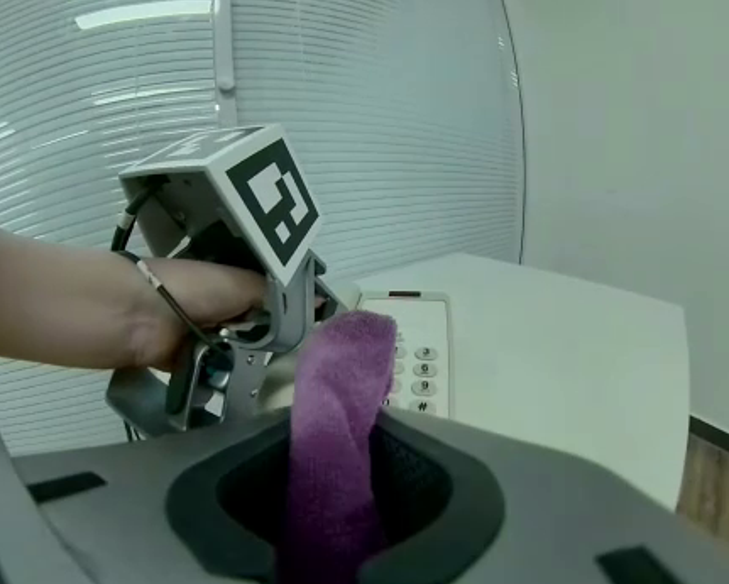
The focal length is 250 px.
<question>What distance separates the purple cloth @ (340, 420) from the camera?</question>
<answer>3.2 inches</answer>
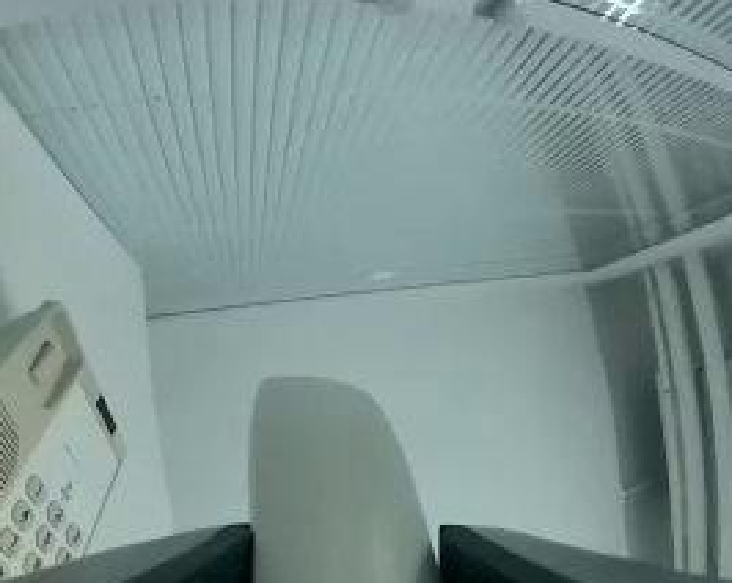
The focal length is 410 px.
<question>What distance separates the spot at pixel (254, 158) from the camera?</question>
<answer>22.0 inches</answer>
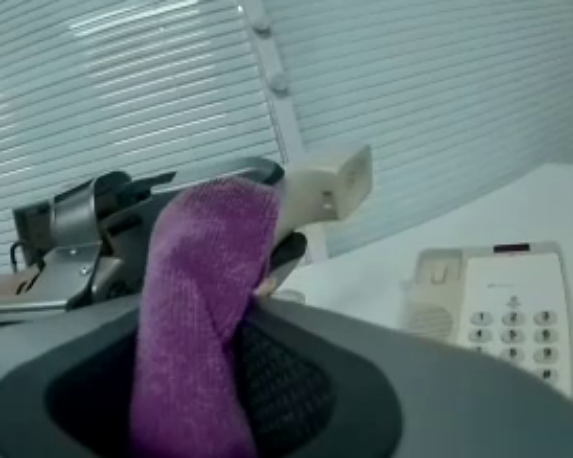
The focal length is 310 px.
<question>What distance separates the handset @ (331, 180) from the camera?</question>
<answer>8.3 inches</answer>
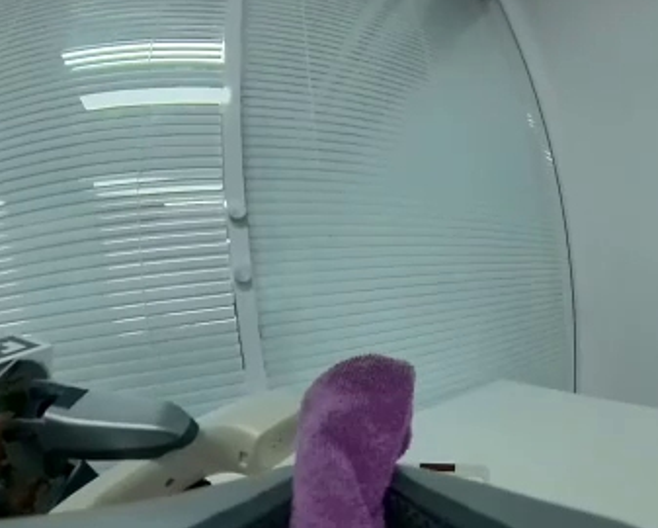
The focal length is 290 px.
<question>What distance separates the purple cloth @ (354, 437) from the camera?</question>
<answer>3.1 inches</answer>
